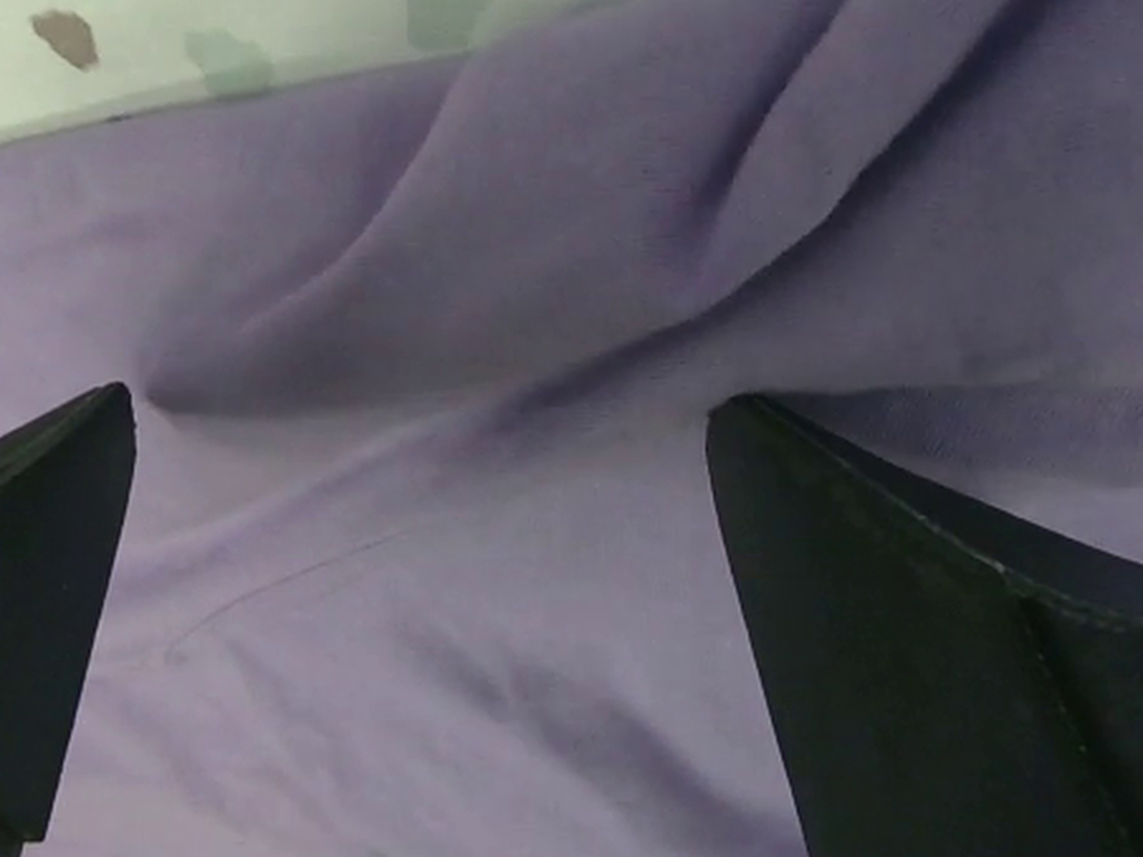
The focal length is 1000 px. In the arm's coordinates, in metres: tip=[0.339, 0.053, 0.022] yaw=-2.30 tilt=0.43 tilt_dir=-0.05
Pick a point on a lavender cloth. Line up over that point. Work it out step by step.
Lavender cloth: at (881, 173)
Spot straight below the gripper: (436, 372)
Offset right in the image ≈ 0.058 m
Offset up in the image ≈ 0.041 m
Image right, in the arm's axes = (cos(yaw), sin(yaw)) = (cos(-2.30), sin(-2.30)) = (-0.666, -0.746)
Image up, in the arm's axes = (-sin(yaw), cos(yaw)) = (0.746, -0.666)
Move = offset right × image right + offset up × image up = 0.058 × (-0.666, -0.746) + 0.041 × (0.746, -0.666) = (-0.008, -0.071) m
Goal = tip + move = (0.339, 0.053) + (-0.008, -0.071) = (0.331, -0.018) m
Length of the move = √((-0.008)² + (-0.071)²) = 0.071 m
Lined up to begin with (within 0.02 m)? 0.071 ≥ 0.02, so no
